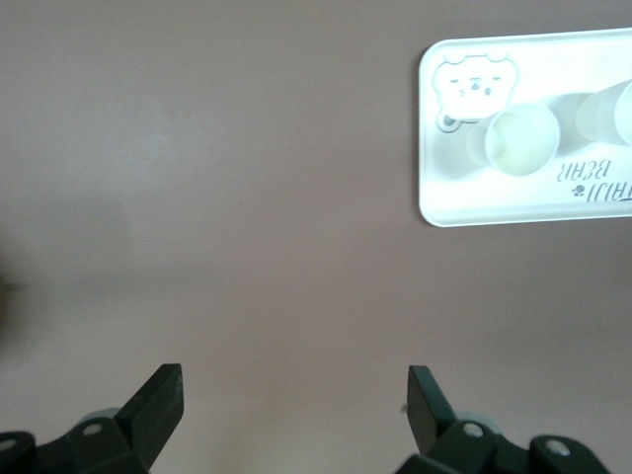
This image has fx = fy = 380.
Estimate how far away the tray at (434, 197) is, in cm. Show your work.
Real size ~ 22.6 cm
Edges: (520, 35), (531, 221)
Size in the image = sqrt((531 - 520)**2 + (221 - 35)**2) = 186 px
Distance = focal length * real size / size in the image = 380 * 22.6 / 186 = 46.2 cm
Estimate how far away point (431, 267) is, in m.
0.515
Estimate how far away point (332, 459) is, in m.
0.586
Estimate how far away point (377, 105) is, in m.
0.468
